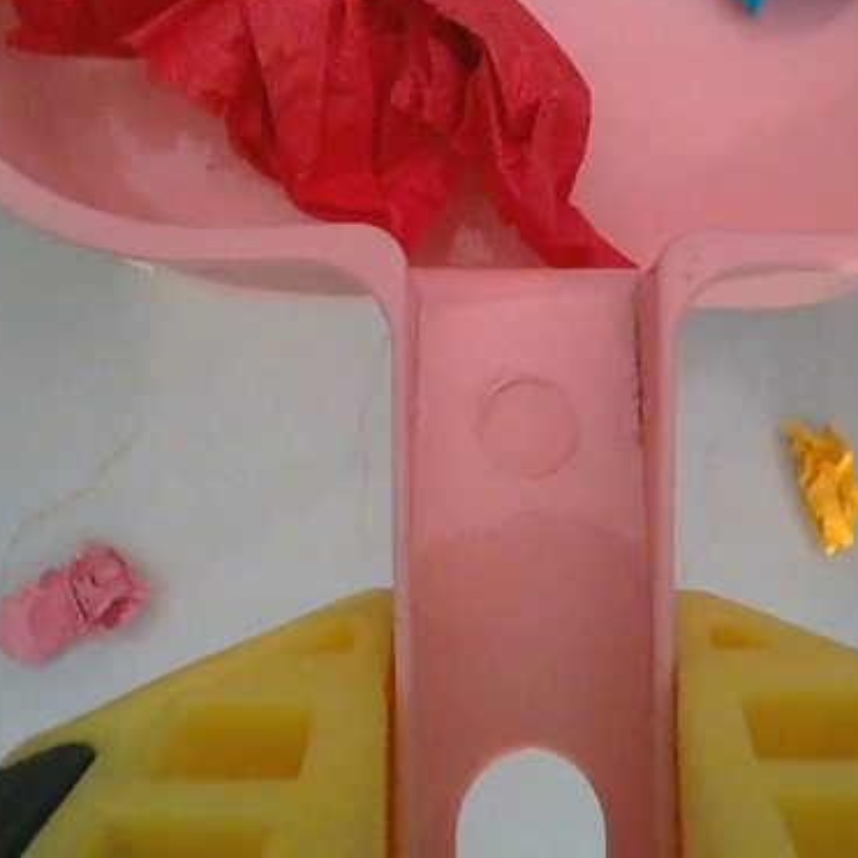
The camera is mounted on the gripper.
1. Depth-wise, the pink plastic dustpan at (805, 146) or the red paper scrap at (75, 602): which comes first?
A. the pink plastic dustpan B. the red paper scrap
A. the pink plastic dustpan
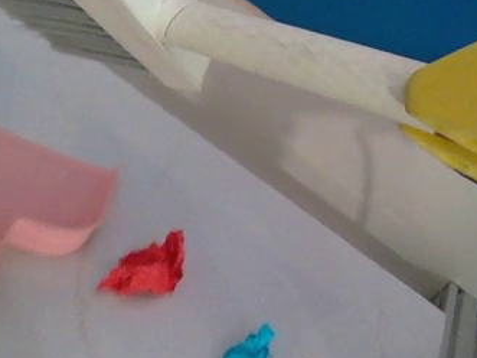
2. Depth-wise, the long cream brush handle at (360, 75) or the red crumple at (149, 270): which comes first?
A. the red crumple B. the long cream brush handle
B. the long cream brush handle
